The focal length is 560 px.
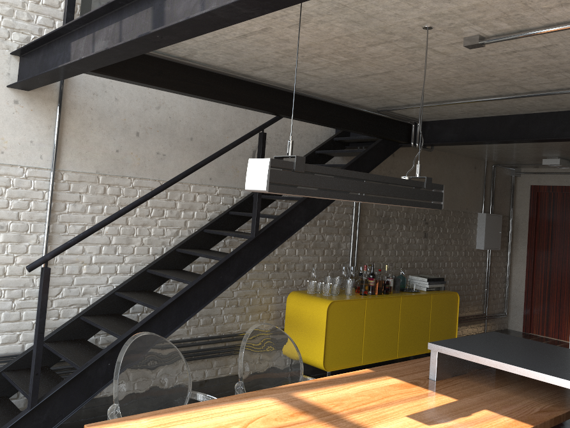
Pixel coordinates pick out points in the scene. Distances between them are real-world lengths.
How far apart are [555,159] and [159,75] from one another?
543cm

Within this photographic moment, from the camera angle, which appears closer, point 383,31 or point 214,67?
point 383,31

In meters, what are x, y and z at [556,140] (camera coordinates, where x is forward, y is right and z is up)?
(4.30, 2.08, 0.56)

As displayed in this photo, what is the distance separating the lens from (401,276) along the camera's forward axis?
6.34m

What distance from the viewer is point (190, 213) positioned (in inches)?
193

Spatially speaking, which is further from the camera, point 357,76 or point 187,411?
point 357,76

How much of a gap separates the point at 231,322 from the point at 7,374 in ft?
6.63

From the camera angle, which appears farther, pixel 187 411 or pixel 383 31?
pixel 383 31

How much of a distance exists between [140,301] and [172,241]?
3.03 feet

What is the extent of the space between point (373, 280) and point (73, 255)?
2903 millimetres

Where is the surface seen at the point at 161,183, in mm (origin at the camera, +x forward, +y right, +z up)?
(4710, -1027, 259)

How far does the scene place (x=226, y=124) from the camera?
16.7 ft

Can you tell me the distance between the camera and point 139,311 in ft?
15.3

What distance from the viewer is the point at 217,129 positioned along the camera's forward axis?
16.5 ft

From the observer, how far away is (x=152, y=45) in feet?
8.21

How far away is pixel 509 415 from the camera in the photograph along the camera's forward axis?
2572 millimetres

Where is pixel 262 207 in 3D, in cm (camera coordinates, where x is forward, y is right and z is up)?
(515, -20, 6)

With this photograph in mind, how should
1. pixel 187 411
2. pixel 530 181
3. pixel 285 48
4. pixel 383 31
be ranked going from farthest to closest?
pixel 530 181
pixel 285 48
pixel 383 31
pixel 187 411

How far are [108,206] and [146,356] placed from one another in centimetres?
207

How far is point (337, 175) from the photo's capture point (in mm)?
2178

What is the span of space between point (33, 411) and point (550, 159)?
6317 millimetres

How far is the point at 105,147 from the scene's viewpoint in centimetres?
436

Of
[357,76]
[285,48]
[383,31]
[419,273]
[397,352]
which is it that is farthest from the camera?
[419,273]
